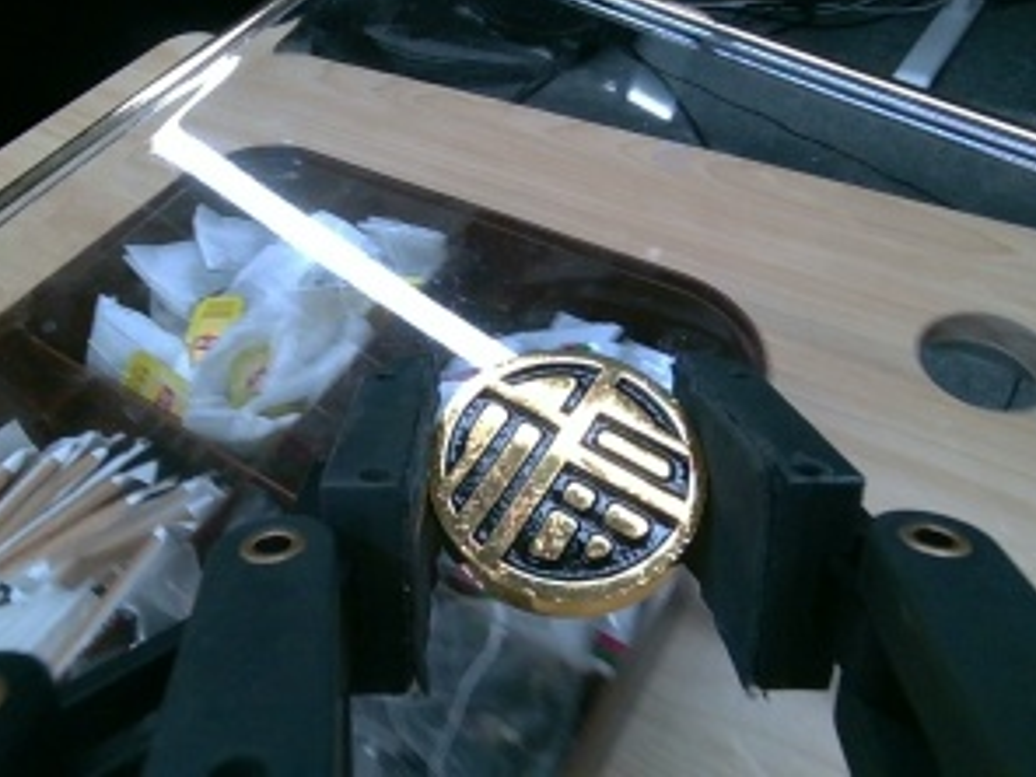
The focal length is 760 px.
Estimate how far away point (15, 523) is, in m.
0.250
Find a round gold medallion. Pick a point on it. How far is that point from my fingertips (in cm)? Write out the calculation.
Where the fingertips would meet: pixel (548, 415), depth: about 11.2 cm
Round gold medallion: pixel (565, 491), depth: about 8.8 cm
Ahead = object depth - fingertip depth = 8.8 - 11.2 = -2.4 cm
Right of the fingertips: about 0.0 cm
Down from the fingertips: about 0.7 cm
Total distance = sqrt(ahead^2 + right^2 + down^2) = sqrt((-2.4)^2 + 0.0^2 + 0.7^2) = 2.5 cm
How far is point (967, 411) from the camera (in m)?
0.279
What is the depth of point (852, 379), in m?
0.294
